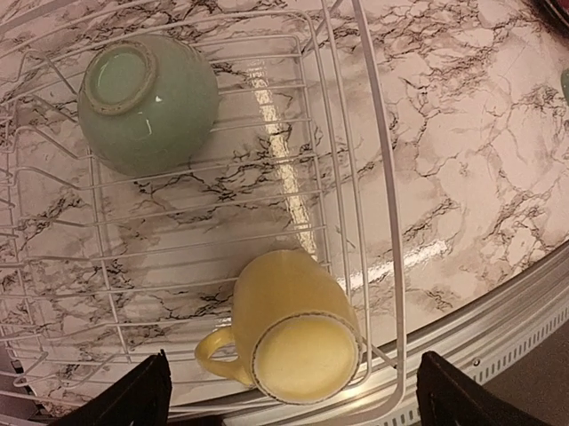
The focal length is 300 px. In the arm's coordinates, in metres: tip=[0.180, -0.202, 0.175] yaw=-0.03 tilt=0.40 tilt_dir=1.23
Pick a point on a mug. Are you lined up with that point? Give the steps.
Mug: at (293, 332)
Going straight down, the gripper lands at: (282, 332)
Error right in the picture: about 0.005 m
Error up in the picture: about -0.001 m
Picture right, in the arm's axes = (cos(yaw), sin(yaw)) = (cos(-0.03), sin(-0.03)) = (1.000, -0.030)
Picture up, in the arm's axes = (-sin(yaw), cos(yaw)) = (0.030, 1.000)
Move = error right * picture right + error up * picture up = 0.005 * (1.000, -0.030) + (-0.001) * (0.030, 1.000) = (0.005, -0.001) m
New position = tip + move = (0.180, -0.202) + (0.005, -0.001) = (0.185, -0.203) m
Length of the move = sqrt(0.005^2 + (-0.001)^2) = 0.005 m
Lined up (within 0.02 m)? 0.005 < 0.02, so yes
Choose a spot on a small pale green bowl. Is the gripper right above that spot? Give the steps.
Small pale green bowl: at (148, 101)
Going straight down, the gripper lands at: (282, 332)
Error right in the picture: about -0.077 m
Error up in the picture: about 0.125 m
Picture right, in the arm's axes = (cos(yaw), sin(yaw)) = (cos(-0.03), sin(-0.03)) = (1.000, -0.030)
Picture up, in the arm's axes = (-sin(yaw), cos(yaw)) = (0.030, 1.000)
Move = error right * picture right + error up * picture up = -0.077 * (1.000, -0.030) + 0.125 * (0.030, 1.000) = (-0.073, 0.127) m
New position = tip + move = (0.180, -0.202) + (-0.073, 0.127) = (0.107, -0.075) m
Length of the move = sqrt((-0.073)^2 + 0.127^2) = 0.146 m
Lined up (within 0.02 m)? 0.146 >= 0.02, so no
